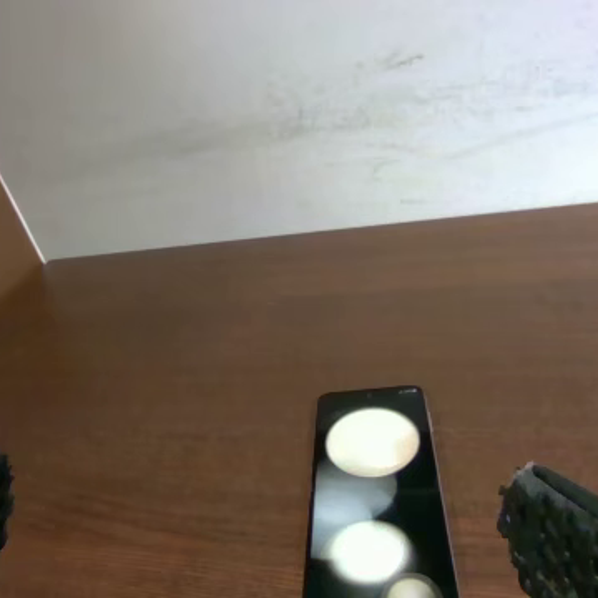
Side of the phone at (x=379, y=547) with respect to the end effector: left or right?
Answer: Right
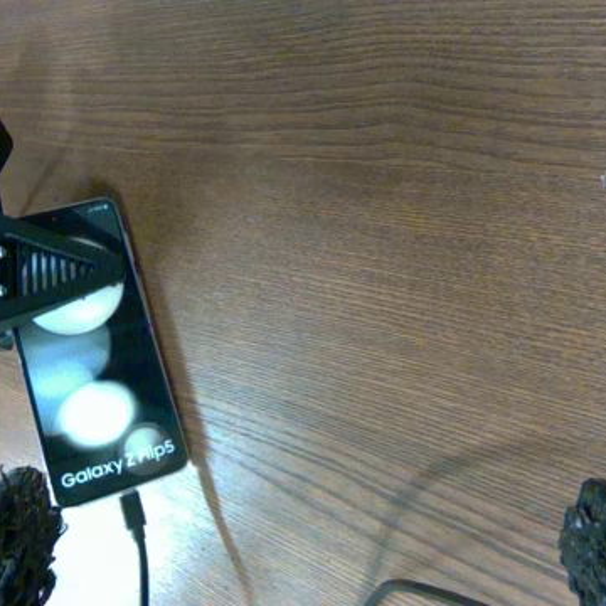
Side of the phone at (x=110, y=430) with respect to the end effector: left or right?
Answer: Left
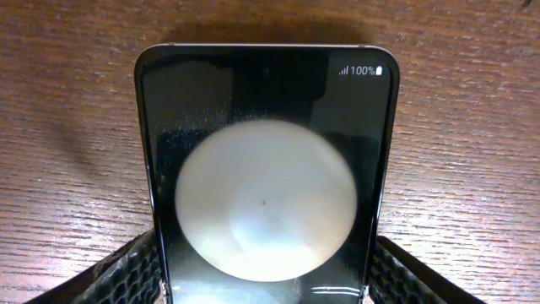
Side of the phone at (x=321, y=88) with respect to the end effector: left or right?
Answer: Right
